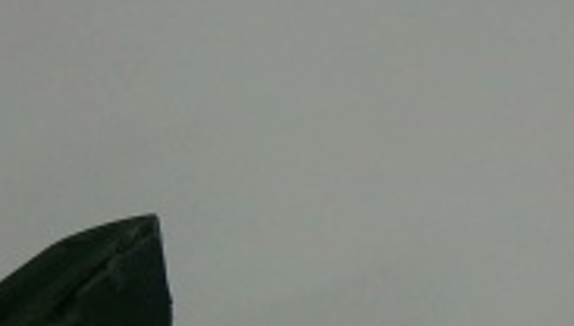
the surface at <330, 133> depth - 25 centimetres
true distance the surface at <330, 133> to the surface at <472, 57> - 7 centimetres
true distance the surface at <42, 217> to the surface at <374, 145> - 11 centimetres
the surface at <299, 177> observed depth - 24 centimetres
